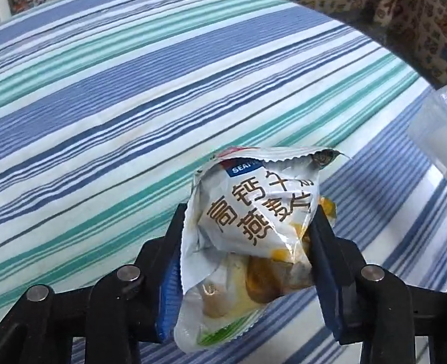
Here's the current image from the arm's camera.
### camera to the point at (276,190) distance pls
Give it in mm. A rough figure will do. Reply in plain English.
That's 99 mm.

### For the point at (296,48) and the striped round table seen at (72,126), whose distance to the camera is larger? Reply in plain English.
The point at (296,48) is the farther one.

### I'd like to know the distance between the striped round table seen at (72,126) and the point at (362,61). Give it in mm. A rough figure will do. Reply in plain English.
Straight line: 279 mm.

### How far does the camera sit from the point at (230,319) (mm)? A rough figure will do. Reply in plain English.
101 mm, roughly.

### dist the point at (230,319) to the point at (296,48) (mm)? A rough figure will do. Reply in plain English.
The distance is about 270 mm.

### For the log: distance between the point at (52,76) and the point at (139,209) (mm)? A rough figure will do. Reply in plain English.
Best guess: 167 mm.

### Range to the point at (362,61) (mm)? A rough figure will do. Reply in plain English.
The point at (362,61) sits about 285 mm away.

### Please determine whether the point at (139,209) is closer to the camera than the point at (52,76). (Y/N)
Y

